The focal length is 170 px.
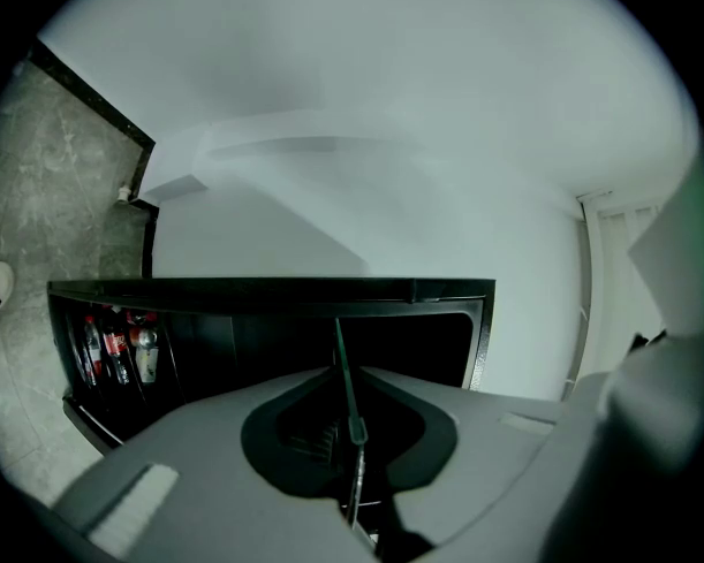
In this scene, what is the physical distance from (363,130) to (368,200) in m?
0.28

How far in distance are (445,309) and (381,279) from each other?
2.84 inches

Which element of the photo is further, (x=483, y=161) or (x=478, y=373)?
(x=483, y=161)

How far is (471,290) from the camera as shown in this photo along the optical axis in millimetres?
160

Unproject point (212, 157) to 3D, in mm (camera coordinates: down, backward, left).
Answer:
(-492, -483, 541)

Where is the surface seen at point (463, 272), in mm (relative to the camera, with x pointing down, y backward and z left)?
(-37, -607, -431)

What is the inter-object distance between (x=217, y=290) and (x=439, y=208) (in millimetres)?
695

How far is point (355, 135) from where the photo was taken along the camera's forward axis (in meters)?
0.53

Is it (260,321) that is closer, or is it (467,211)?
(260,321)

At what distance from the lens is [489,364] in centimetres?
63.0

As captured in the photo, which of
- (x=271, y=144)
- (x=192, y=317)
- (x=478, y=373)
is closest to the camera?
(x=478, y=373)

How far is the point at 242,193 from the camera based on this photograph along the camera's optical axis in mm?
521

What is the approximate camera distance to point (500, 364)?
0.64m

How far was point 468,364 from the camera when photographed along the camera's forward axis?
0.538ft

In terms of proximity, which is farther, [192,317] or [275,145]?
[275,145]

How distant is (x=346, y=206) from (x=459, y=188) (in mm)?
464

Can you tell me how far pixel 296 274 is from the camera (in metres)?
0.55

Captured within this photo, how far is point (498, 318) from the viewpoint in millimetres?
631

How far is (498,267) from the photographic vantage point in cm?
62.5

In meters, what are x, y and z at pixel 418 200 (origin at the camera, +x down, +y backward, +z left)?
(-0.292, -0.577, -0.241)

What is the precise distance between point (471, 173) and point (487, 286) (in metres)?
0.73

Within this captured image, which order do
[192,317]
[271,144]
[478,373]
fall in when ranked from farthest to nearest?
[271,144], [192,317], [478,373]

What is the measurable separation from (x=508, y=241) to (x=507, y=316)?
34.1cm
